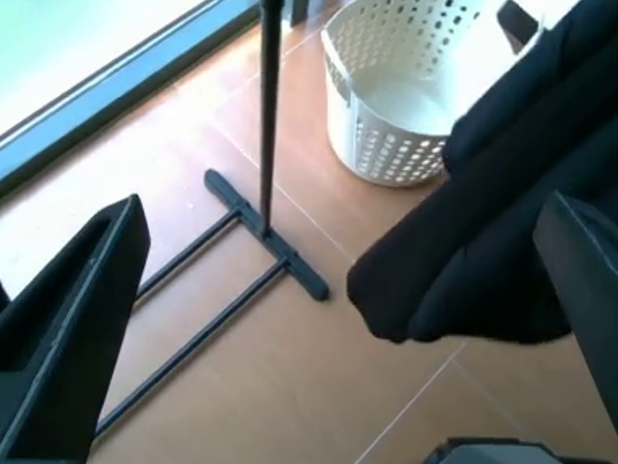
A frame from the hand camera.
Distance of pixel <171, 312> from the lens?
1.141m
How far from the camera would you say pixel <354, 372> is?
1.117m
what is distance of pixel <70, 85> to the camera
1.284m
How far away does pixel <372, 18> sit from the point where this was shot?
1.195m
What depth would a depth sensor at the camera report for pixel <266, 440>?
1.058m
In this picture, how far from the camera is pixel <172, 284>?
1.166m
